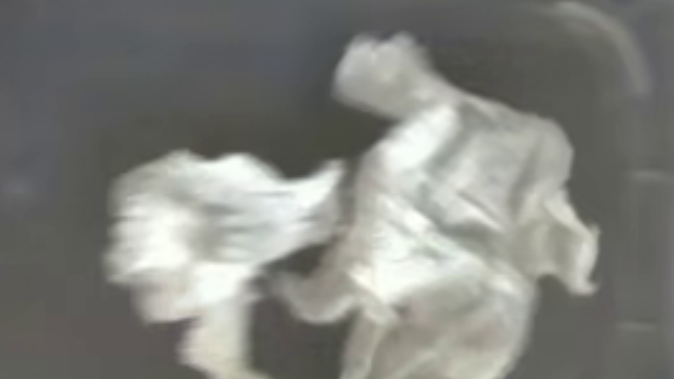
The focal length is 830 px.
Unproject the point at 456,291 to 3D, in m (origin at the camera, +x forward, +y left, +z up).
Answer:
(0.233, -0.034, -0.029)

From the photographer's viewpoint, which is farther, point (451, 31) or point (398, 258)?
point (451, 31)

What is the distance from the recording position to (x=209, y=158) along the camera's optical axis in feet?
0.875

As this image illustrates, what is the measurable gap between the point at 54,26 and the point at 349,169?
0.109 meters

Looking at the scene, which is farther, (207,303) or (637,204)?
(637,204)

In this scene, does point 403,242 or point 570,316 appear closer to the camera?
point 403,242

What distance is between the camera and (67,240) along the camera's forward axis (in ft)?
0.883

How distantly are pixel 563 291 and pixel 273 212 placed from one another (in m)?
0.092

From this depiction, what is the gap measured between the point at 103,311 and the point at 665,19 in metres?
0.200

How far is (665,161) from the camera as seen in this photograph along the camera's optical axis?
253 mm

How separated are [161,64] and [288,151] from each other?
0.167 ft

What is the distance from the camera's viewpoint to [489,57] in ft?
0.855

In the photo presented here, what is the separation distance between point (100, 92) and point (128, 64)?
13 millimetres

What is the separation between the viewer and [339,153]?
10.32 inches

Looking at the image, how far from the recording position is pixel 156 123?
0.269 m

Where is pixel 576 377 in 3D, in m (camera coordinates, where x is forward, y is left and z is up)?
(0.250, -0.073, -0.057)

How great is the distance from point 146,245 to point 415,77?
8.9cm

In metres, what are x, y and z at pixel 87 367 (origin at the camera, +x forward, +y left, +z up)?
(0.266, 0.078, -0.056)

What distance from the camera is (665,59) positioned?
25.5cm

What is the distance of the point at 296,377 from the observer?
0.256 metres

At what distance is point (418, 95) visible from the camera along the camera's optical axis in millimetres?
232
